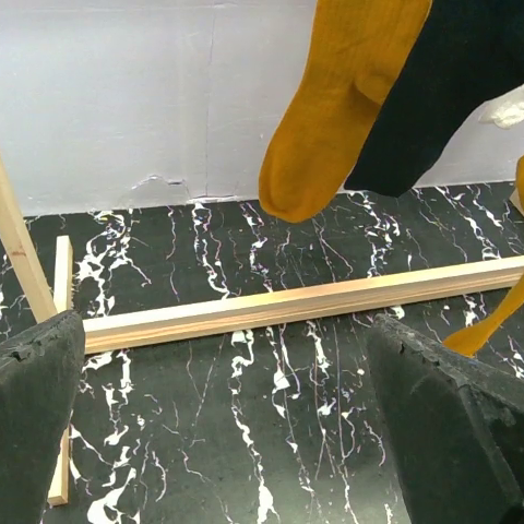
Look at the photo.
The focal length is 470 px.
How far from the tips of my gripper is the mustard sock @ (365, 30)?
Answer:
approx 0.276 m
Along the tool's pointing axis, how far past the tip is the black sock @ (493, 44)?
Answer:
About 0.198 m along the axis.
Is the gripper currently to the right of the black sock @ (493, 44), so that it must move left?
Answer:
No.
